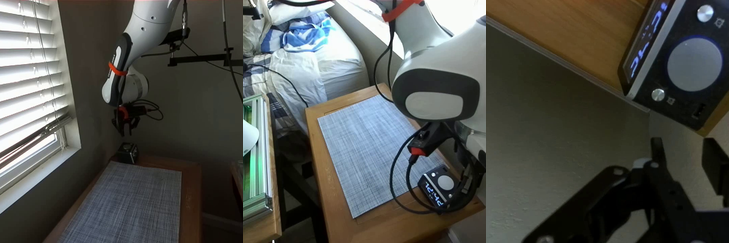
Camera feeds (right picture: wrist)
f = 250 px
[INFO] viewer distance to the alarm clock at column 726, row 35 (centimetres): 17.1
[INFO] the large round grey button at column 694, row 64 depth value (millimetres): 179
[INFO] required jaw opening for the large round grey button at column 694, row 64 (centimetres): 3.9
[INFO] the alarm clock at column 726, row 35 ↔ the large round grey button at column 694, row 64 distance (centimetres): 2.8
